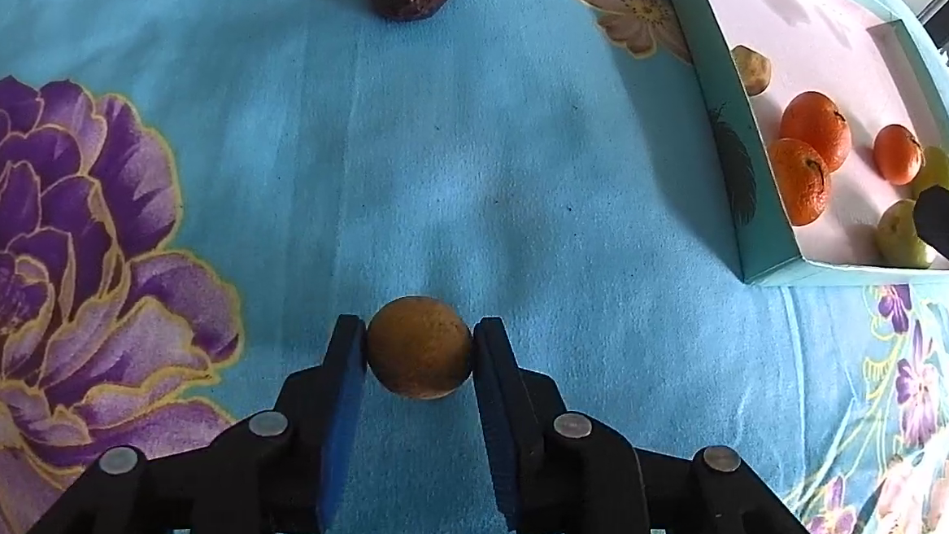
the small brownish round fruit @ (420, 343) breadth	24 mm
the blue floral cloth @ (95, 151) to the small brownish round fruit @ (420, 343) dist	124 mm
distance from camera to the small brownish round fruit @ (420, 343)	107 mm
